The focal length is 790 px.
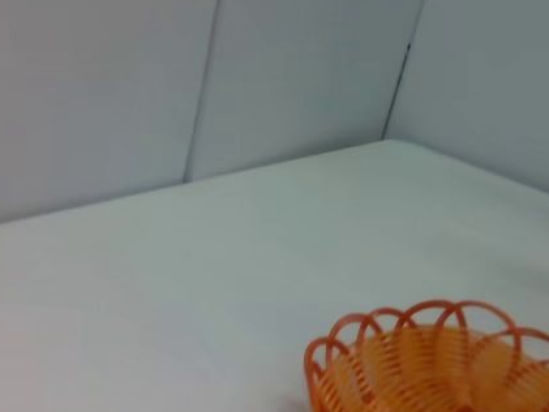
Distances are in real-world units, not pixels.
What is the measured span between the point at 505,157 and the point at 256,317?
0.516 meters

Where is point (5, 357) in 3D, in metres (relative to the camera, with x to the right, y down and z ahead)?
(-0.124, 0.070, 0.370)

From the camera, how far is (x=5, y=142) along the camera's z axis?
477mm

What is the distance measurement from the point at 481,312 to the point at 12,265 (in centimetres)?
30.3

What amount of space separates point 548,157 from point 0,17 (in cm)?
61.5

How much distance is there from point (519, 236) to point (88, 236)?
393mm

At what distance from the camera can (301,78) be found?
0.733m

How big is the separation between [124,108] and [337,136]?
342 mm

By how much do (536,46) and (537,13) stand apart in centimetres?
3.3

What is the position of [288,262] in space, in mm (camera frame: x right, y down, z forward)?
(10, 39, 542)

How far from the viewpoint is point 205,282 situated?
48.7cm

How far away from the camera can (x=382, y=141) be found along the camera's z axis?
92.1cm

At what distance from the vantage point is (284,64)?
69.9 centimetres

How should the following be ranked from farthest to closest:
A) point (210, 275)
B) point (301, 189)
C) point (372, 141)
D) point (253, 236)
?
point (372, 141)
point (301, 189)
point (253, 236)
point (210, 275)

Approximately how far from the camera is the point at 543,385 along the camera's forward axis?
1.341ft

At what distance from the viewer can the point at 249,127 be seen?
0.690m

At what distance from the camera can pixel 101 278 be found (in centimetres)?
46.1

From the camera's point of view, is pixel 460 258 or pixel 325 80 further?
pixel 325 80

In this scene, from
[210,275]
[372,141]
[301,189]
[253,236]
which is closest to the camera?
[210,275]

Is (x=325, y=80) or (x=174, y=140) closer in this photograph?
(x=174, y=140)

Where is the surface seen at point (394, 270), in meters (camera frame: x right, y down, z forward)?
(0.086, 0.047, 0.573)

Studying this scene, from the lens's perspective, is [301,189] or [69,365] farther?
[301,189]

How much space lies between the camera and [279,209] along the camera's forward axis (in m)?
0.634
